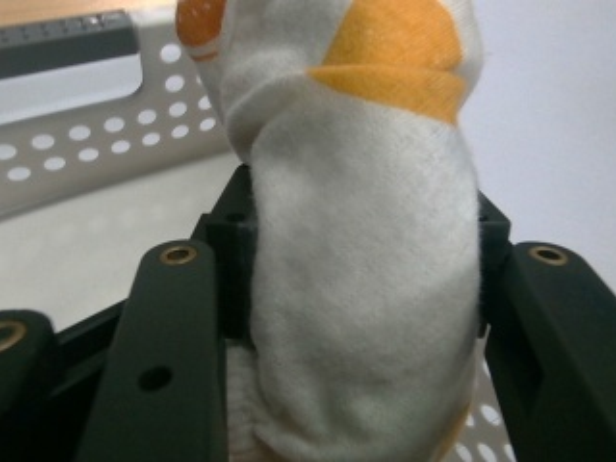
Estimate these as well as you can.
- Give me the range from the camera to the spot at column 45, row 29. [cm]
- 14.6 cm
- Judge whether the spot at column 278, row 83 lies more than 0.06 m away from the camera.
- yes
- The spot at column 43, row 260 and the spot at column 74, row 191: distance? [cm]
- 3.7 cm
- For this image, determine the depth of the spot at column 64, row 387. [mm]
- 63 mm
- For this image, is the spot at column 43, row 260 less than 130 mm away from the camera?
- no
